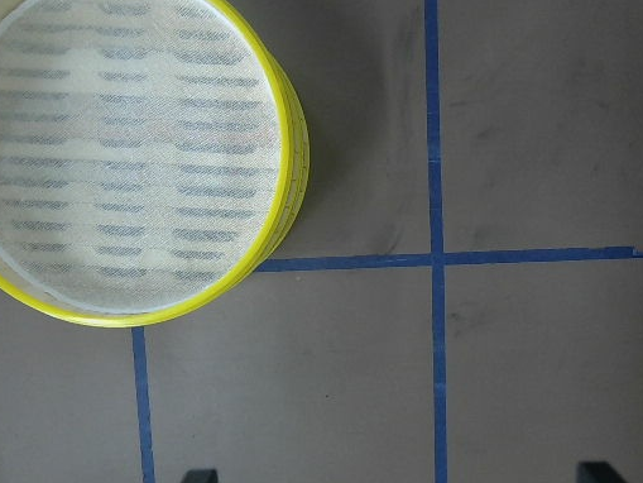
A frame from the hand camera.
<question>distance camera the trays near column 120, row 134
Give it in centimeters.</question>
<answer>37.9 cm</answer>
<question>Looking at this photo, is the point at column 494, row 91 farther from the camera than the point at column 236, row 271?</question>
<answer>yep</answer>
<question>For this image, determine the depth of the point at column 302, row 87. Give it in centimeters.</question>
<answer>45.4 cm</answer>
